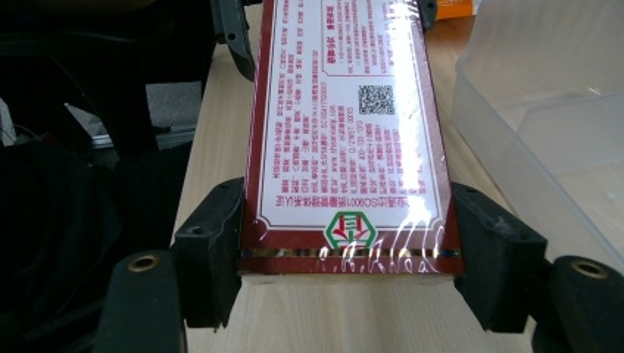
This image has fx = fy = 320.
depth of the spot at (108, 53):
36 centimeters.
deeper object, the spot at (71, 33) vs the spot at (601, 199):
The spot at (71, 33).
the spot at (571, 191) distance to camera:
21 centimeters.
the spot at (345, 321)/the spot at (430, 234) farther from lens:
The spot at (345, 321).
